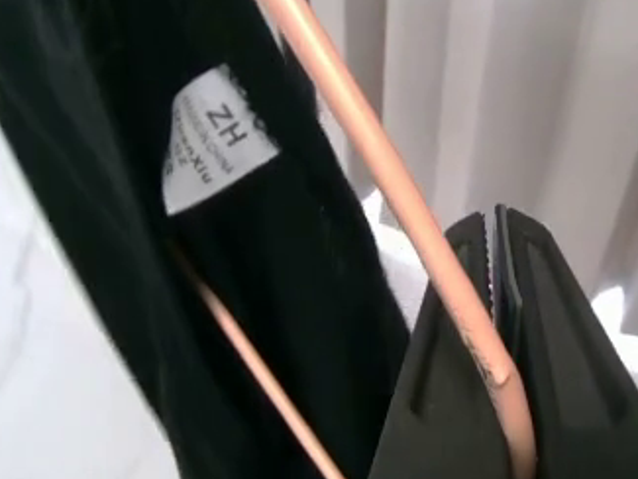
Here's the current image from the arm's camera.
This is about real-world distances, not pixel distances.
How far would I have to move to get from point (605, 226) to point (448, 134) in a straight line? approximately 0.39 m
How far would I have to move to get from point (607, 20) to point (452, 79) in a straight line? approximately 0.35 m
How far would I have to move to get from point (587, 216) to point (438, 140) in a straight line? approximately 0.37 m
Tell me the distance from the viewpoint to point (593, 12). approximately 0.99 m
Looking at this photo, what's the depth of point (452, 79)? approximately 1.27 m
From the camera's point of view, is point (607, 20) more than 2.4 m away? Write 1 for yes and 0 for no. 0
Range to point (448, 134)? approximately 1.37 m
